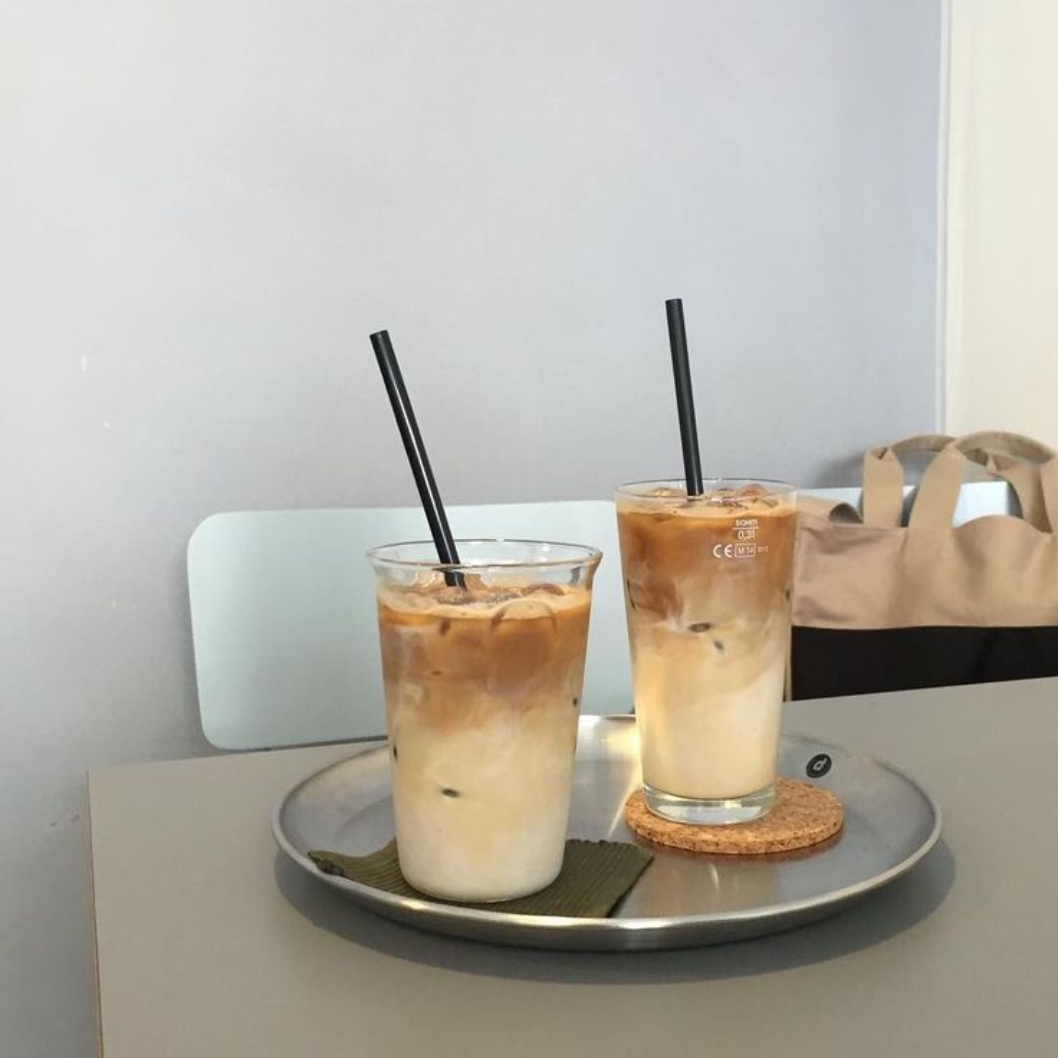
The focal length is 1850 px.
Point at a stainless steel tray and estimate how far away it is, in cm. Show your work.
Pixel: (674, 877)
Edge pixels: (283, 848), (927, 848)
Size in pixels = 927 - 283 = 644 px
True size ≈ 26.6 cm
Distance = focal length * true size / size in pixels = 1850 * 26.6 / 644 = 76.4 cm
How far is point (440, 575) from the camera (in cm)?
73.2
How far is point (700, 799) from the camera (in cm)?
81.7
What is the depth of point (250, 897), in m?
0.74
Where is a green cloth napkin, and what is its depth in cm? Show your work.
Pixel: (562, 897)
Edge pixels: (309, 857), (634, 880)
Size in pixels = sqrt((634 - 309)^2 + (880 - 857)^2) = 326 px
True size ≈ 13.0 cm
Distance = focal length * true size / size in pixels = 1850 * 13.0 / 326 = 73.8 cm
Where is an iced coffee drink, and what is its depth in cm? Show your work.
Pixel: (482, 710)
Edge pixels: (476, 900), (488, 544)
Size in pixels = sqrt((488 - 476)^2 + (900 - 544)^2) = 356 px
True size ≈ 14.0 cm
Distance = focal length * true size / size in pixels = 1850 * 14.0 / 356 = 72.8 cm
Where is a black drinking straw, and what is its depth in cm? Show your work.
Pixel: (417, 454)
Edge pixels: (380, 331), (457, 584)
Size in pixels = sqrt((457 - 380)^2 + (584 - 331)^2) = 264 px
True size ≈ 11.3 cm
Distance = focal length * true size / size in pixels = 1850 * 11.3 / 264 = 79.2 cm
